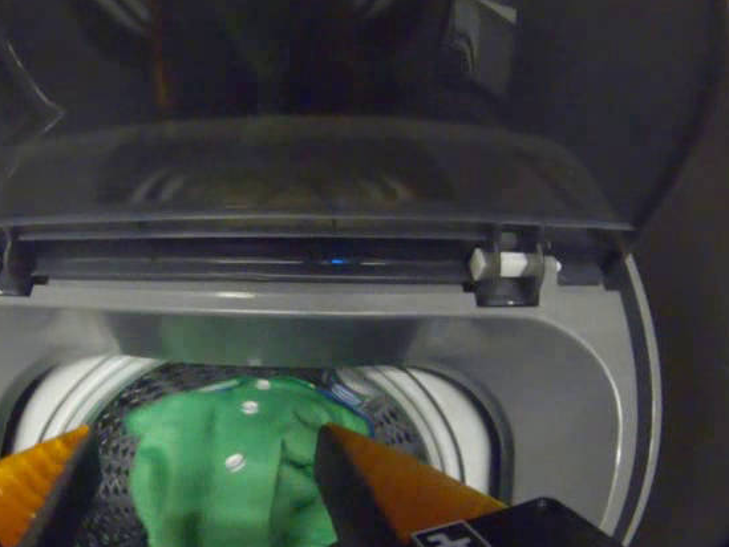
the spot at pixel 129,51 distance from lens ... 0.092 m
the spot at pixel 333,121 range from camera ... 0.123 m
point-to-point distance the spot at pixel 191,148–the spot at pixel 333,121 ... 0.047 m
farther from viewpoint the spot at pixel 191,148 vs the spot at pixel 187,250 ... the spot at pixel 187,250
